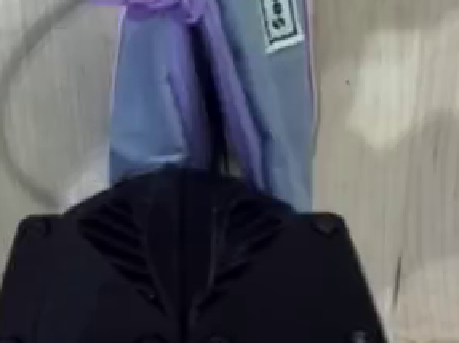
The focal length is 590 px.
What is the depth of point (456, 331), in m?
0.299
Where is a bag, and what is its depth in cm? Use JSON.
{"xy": [213, 83], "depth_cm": 19.5}
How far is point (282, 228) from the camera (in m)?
0.161
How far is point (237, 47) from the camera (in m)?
0.192
